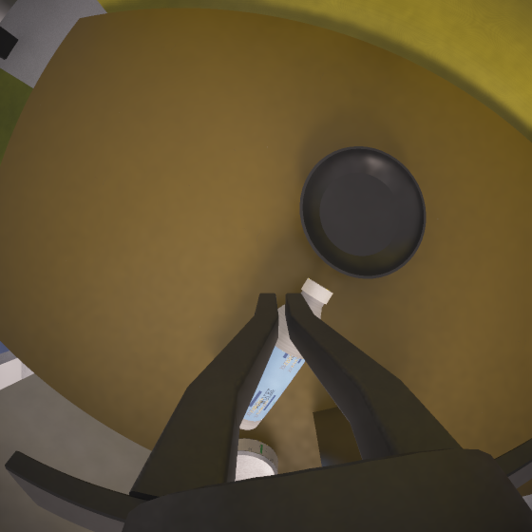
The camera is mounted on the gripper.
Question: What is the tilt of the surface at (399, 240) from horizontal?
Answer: approx. 39°

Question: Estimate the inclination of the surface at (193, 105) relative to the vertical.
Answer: approx. 90°

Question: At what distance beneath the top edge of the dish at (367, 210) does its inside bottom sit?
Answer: approx. 2.3 cm

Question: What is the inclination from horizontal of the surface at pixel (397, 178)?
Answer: approx. 46°

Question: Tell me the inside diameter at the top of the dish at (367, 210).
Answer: approx. 13.7 cm

